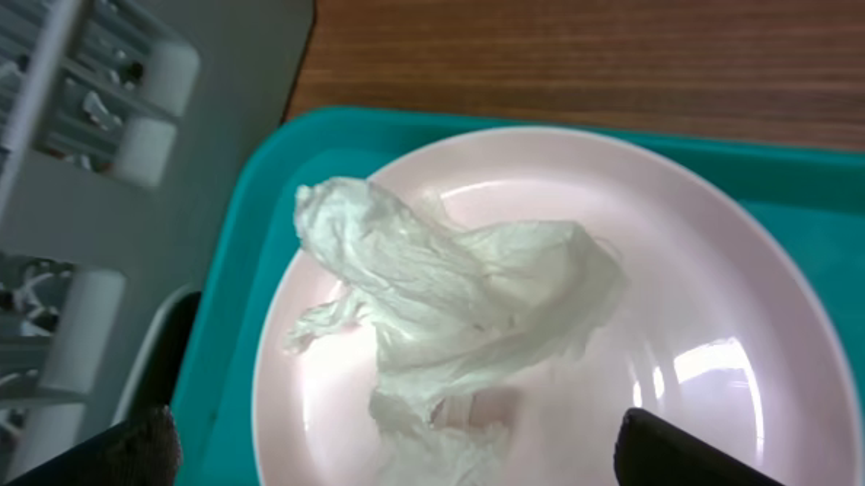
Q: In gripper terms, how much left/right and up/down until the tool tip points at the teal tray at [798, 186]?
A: 0.13 m to the right, then 0.03 m up
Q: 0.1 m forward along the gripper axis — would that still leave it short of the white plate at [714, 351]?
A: No
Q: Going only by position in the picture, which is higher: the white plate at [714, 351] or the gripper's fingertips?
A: The white plate at [714, 351]
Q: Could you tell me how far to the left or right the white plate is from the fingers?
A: 0.10 m to the right
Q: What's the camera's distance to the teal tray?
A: 0.15 m
